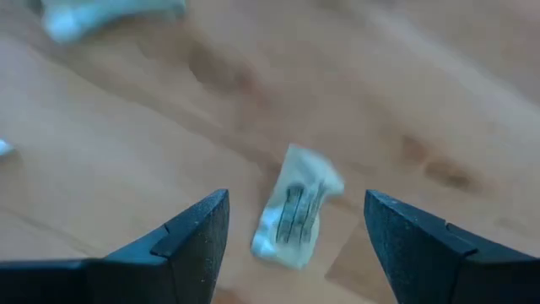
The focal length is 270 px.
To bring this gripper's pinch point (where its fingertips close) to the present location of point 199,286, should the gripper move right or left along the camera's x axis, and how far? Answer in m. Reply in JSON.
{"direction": "left", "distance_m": 0.031}

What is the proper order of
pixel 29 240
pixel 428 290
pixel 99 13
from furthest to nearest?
pixel 29 240, pixel 99 13, pixel 428 290

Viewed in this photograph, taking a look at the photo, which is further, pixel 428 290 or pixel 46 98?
pixel 46 98

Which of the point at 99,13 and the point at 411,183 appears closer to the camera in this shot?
the point at 99,13

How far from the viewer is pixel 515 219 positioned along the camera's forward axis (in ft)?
0.48

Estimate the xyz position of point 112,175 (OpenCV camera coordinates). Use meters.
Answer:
(-0.083, 0.011, 0.138)

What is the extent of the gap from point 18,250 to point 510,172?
26.2cm

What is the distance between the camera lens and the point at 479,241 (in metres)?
0.07

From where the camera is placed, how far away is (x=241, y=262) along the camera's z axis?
147 mm

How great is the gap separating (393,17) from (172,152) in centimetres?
12.7

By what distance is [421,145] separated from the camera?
0.14 m

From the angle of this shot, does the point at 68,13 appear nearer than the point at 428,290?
No

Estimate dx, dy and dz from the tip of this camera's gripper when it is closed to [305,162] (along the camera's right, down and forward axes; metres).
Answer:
(0.004, -0.014, 0.026)

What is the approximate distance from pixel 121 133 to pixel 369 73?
12.6 cm

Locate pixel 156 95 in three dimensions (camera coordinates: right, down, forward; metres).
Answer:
(-0.058, -0.028, 0.134)

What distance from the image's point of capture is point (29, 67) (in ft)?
0.43

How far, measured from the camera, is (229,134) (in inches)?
5.39

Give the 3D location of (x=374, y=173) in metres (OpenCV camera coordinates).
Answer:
(0.051, 0.011, 0.141)

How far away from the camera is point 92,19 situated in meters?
0.12

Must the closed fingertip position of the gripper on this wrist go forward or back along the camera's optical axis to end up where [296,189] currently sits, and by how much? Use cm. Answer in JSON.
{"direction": "forward", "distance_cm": 2.8}

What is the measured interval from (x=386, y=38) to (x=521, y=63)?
0.229 ft

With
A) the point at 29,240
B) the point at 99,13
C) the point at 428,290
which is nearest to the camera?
the point at 428,290

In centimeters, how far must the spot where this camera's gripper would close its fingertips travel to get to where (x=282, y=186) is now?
3.0

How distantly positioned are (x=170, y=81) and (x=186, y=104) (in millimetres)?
13

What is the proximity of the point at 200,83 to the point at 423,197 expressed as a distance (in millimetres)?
128

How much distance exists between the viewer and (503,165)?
0.468 ft

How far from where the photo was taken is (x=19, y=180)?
0.14 m
